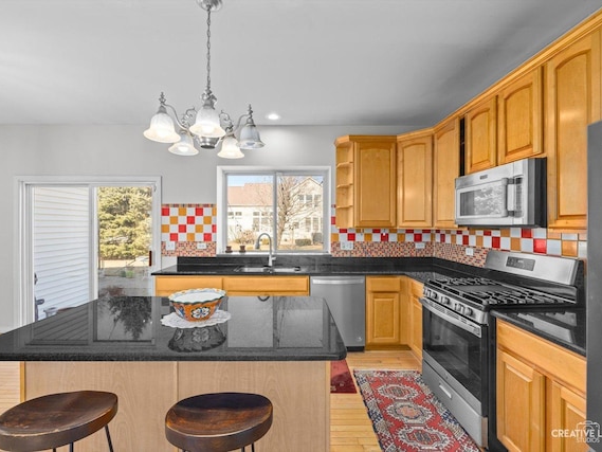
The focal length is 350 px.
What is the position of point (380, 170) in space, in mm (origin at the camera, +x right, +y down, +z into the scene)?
(837, -582, 3745)

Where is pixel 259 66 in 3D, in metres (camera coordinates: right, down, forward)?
(-0.30, -1.17, 2.57)

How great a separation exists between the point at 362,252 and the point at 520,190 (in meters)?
2.16

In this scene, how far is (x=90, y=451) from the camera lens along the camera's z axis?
152cm

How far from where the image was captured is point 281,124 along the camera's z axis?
4016mm

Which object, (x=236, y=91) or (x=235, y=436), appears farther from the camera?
(x=236, y=91)

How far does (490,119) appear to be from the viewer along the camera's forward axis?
8.11ft

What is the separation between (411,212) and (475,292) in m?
1.49

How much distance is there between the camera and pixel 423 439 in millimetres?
2138

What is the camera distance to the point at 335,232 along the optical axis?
4105mm

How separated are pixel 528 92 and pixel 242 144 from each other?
5.62ft

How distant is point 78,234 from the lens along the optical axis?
4.10 meters

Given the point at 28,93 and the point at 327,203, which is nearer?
the point at 28,93

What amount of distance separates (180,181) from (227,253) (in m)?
1.00

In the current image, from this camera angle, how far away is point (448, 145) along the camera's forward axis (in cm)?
316

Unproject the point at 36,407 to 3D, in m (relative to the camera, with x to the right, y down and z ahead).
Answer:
(-0.95, 0.65, 1.25)

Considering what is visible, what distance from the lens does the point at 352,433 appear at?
7.22 ft

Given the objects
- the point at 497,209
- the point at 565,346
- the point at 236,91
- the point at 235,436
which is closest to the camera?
the point at 235,436

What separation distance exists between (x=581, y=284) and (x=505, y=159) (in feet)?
2.85

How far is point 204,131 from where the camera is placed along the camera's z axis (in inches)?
62.7

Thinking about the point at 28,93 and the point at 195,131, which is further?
the point at 28,93

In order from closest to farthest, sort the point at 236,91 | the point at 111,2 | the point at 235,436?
the point at 235,436
the point at 111,2
the point at 236,91

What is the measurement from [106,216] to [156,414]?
3.21 m
